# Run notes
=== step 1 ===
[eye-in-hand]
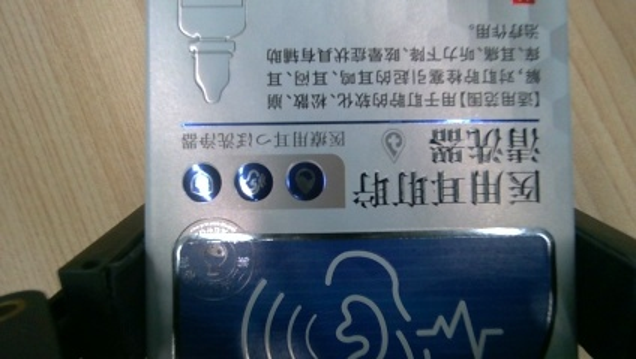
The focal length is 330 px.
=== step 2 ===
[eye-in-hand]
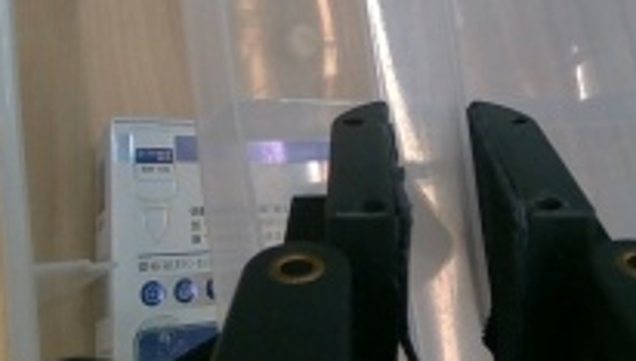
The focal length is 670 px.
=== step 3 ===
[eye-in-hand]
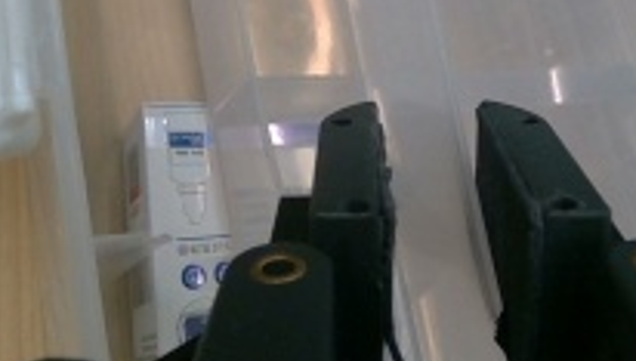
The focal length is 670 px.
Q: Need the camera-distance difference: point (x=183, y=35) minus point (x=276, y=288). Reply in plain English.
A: Just about 19.9 cm.
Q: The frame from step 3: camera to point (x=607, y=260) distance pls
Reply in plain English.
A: It's roughly 7.3 cm from the lens.
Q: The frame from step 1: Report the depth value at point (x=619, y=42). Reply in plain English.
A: Maybe 10.3 cm.
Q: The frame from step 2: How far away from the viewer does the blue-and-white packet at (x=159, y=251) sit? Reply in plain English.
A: That's 22.0 cm.
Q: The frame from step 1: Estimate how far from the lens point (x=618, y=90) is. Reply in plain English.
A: Roughly 10.3 cm.
